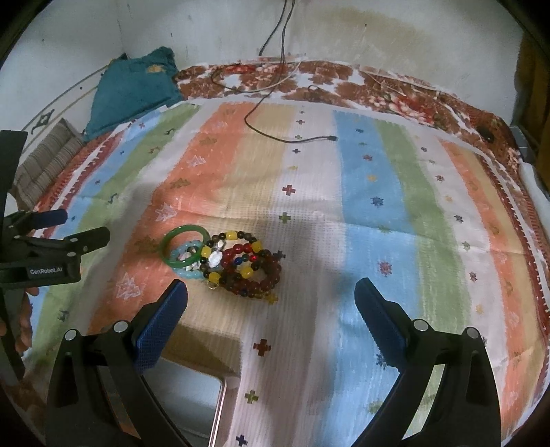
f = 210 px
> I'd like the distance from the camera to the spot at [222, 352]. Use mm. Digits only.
193
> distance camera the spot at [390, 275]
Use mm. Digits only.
234
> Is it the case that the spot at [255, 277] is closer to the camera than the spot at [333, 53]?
yes
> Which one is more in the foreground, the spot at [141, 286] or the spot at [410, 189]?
spot at [141, 286]
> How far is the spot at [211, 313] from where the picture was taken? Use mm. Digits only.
220
